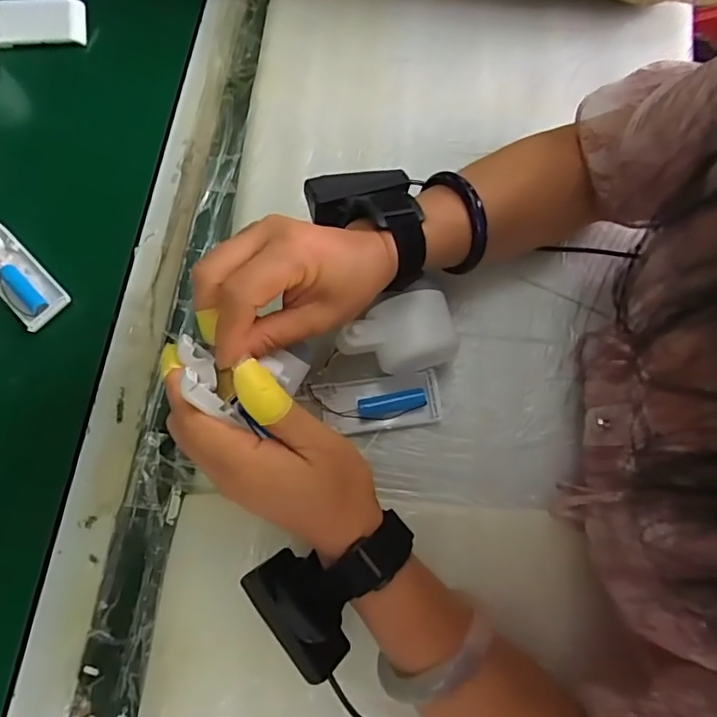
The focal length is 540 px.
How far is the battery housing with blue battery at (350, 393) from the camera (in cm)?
39.6
